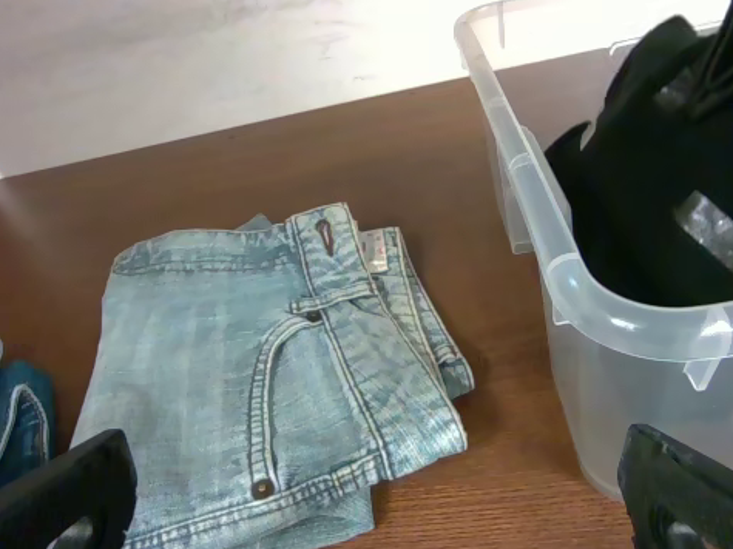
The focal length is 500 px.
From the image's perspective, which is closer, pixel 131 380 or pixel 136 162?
pixel 131 380

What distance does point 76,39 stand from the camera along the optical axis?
564 millimetres

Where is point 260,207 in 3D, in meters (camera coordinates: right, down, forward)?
(-0.098, -0.062, 0.467)

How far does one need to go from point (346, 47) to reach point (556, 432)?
18.68 inches

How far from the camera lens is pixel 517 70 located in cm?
32.3

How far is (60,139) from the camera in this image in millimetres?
647

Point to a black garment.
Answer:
(721, 168)

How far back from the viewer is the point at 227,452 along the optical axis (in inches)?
9.39

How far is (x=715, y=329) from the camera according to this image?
109 millimetres

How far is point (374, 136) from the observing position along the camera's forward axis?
1.709 feet

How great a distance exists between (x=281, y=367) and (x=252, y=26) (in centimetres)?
42.9

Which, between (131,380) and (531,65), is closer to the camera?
(131,380)

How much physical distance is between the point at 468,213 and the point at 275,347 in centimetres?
18.8

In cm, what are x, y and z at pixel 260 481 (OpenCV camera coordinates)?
(-4.6, 8.9, 21.6)

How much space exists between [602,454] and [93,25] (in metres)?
0.63

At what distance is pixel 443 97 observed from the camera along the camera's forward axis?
1.814 ft

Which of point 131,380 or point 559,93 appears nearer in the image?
point 131,380

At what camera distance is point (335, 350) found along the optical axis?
27.5 centimetres
